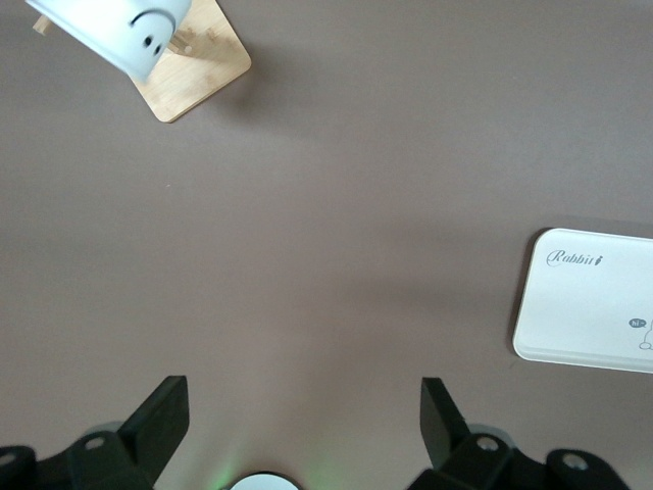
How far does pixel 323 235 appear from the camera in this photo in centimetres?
61.6

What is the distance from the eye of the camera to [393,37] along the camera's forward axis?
55.7 centimetres

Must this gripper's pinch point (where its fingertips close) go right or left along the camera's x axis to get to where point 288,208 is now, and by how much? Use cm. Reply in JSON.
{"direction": "left", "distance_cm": 5.3}

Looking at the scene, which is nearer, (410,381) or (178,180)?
(178,180)

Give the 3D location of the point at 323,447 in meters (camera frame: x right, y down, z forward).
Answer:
(-0.010, 0.349, 0.694)

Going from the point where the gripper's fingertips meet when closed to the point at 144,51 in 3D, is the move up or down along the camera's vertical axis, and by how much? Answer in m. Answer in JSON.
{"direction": "up", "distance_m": 0.222}

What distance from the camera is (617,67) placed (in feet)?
1.85

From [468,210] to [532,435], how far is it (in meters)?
0.42

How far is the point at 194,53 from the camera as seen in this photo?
1.816 feet

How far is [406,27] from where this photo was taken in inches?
21.83

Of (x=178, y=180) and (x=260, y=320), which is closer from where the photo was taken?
(x=178, y=180)

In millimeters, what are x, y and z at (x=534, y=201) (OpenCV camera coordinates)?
(314, -73, 604)

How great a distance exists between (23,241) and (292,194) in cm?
43.2

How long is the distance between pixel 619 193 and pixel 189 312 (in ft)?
2.30

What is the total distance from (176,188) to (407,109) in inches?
14.44

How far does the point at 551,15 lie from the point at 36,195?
2.640 feet

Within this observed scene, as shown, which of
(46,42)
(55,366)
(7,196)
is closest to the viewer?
(46,42)

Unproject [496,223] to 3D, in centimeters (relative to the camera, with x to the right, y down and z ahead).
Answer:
(25.8, -4.1, 61.1)

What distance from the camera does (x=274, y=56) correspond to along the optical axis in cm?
56.3

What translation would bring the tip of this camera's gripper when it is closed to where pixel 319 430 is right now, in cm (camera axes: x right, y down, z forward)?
(-0.7, 25.3, 52.3)

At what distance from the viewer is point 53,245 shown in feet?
2.04

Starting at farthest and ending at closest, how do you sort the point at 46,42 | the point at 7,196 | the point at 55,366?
1. the point at 55,366
2. the point at 7,196
3. the point at 46,42

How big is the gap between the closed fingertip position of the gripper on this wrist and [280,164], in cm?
47.4

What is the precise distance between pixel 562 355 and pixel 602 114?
0.38 metres

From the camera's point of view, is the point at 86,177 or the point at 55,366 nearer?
the point at 86,177

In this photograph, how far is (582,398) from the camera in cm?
67.3

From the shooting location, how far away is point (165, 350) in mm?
656
